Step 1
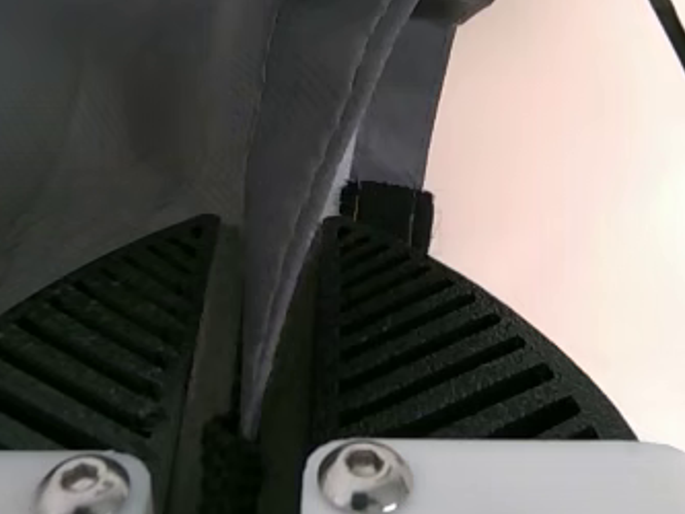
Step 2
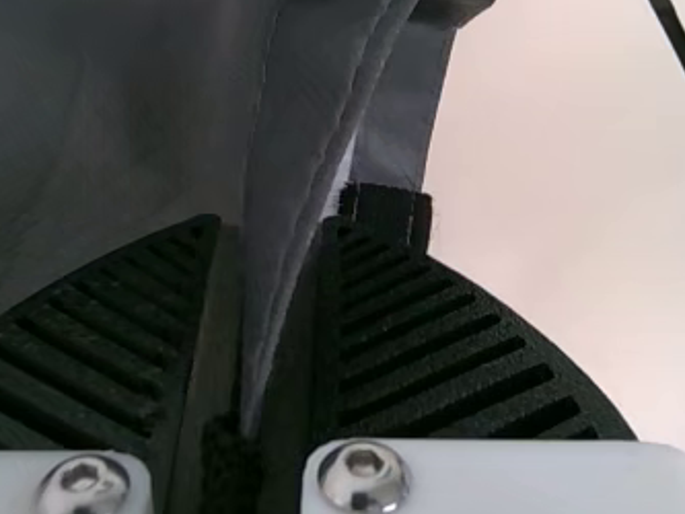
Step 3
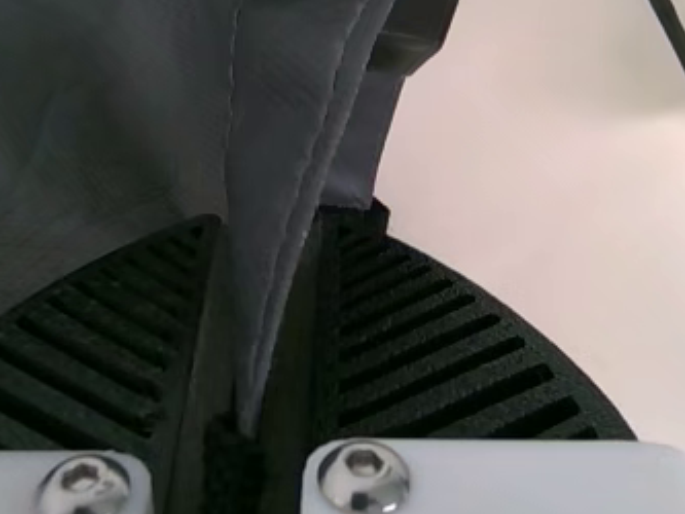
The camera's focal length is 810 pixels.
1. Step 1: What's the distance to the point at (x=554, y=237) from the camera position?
0.423 meters
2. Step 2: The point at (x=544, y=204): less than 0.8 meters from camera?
Yes
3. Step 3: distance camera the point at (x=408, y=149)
0.403 meters
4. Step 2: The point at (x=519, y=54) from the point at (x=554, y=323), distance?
0.152 meters
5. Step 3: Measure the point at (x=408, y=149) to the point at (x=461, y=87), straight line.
0.052 meters
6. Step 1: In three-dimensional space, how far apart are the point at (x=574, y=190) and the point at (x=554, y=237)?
0.033 meters
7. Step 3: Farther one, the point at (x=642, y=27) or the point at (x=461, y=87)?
The point at (x=642, y=27)
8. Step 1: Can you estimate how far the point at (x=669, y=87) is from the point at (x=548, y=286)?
0.167 meters
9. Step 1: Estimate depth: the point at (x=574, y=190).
0.436 meters
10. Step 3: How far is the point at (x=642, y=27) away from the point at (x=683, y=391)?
0.220 meters
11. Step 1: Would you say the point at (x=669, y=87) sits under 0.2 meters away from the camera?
No
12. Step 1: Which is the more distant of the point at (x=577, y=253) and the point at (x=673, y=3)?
The point at (x=673, y=3)
